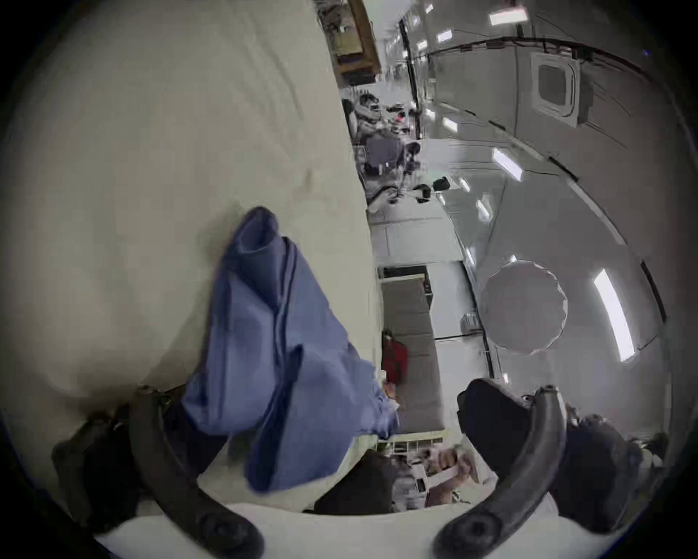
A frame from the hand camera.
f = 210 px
The surface at (328, 253) closer than the surface at (410, 226)? (Y/N)
=> Y
Judging from the image, how far is the surface at (224, 183) from the surface at (277, 125)? In cm, please. Tell me briefly.
=> Close to 11.1 centimetres.
Tell which is farther away: the surface at (282, 162) or the surface at (382, 191). Tell me briefly.
=> That would be the surface at (382, 191).
Say how much deeper the surface at (277, 125) sits than the surface at (224, 183). In cm, please. Tell me briefly.
=> Depth difference is 6.0 centimetres.
